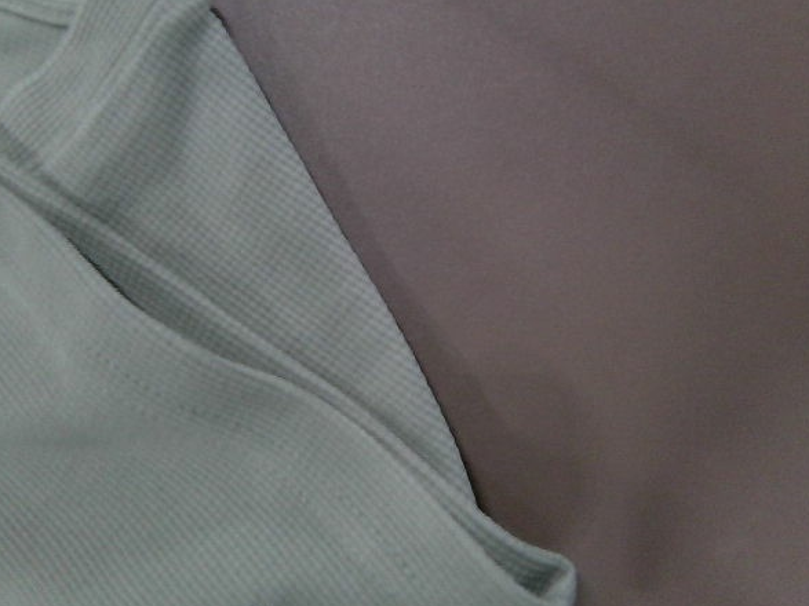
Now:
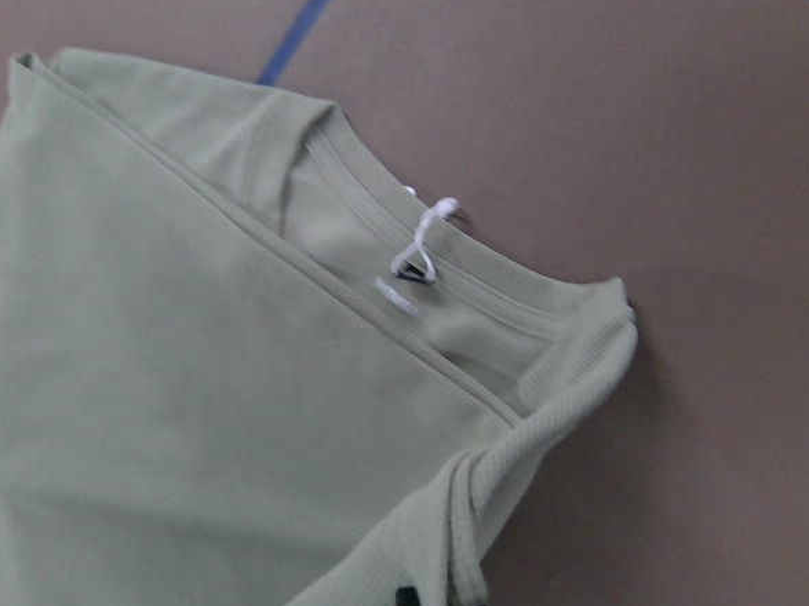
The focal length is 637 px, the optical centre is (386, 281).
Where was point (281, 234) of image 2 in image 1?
out of view
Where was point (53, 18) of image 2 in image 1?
out of view
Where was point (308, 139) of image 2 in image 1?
out of view
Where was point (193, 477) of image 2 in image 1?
out of view
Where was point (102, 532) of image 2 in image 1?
out of view
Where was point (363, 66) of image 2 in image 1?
out of view
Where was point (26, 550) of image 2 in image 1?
out of view
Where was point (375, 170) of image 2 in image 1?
out of view
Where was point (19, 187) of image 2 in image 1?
out of view
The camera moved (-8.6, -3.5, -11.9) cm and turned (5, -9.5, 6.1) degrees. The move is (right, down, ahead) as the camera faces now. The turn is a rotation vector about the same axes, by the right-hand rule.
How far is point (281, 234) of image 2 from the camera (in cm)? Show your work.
Match in image 1: out of view, so can't triangulate
Depth by eye: about 31.9 cm
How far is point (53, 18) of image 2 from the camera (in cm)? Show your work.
Match in image 1: out of view, so can't triangulate
Depth by eye: about 37.4 cm
